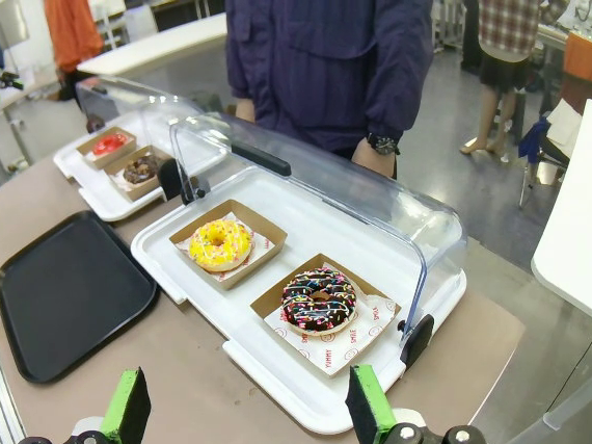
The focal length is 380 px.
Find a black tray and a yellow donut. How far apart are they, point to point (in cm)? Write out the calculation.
Black tray: at (74, 288), depth: about 57.4 cm
Yellow donut: at (221, 243), depth: about 56.6 cm
Gap in the image plane: about 26.8 cm
Depth gap = 57.4 - 56.6 = 0.8 cm
Distance = sqrt(gap in the image plane^2 + depth gap^2) = sqrt(26.8^2 + 0.8^2) = 26.8 cm
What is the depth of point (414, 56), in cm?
58.5
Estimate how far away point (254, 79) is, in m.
0.78
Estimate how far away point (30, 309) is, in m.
0.55
